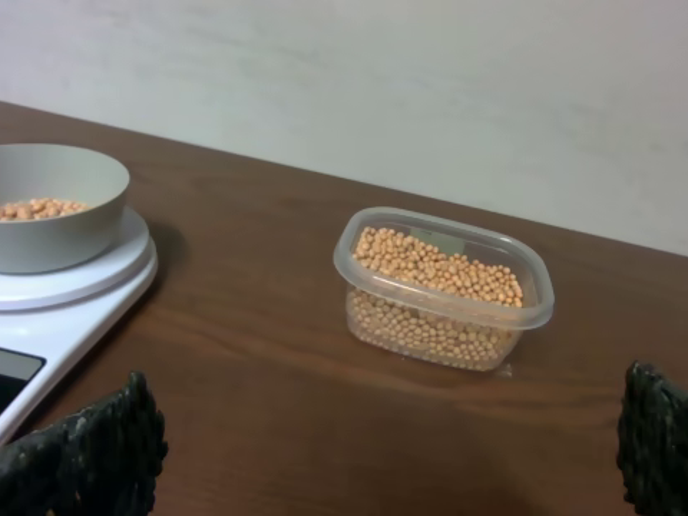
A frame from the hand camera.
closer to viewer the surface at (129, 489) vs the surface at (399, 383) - The surface at (129, 489).
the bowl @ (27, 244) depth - 290 millimetres.
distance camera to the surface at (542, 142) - 567 millimetres.
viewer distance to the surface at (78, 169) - 373 millimetres.
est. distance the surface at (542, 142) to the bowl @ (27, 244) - 536 millimetres.
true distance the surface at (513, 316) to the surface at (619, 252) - 366 millimetres.
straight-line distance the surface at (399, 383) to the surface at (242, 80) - 436 millimetres.
